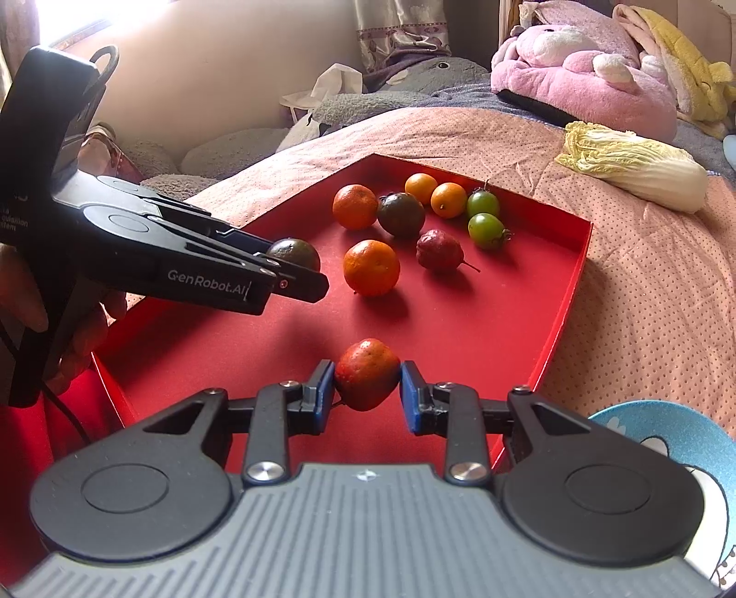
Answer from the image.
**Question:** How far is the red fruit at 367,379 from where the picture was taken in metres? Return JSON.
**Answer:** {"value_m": 0.131}

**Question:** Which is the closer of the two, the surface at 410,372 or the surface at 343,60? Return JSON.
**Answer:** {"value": "surface at 410,372"}

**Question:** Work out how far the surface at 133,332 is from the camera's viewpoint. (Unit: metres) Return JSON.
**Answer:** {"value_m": 0.224}

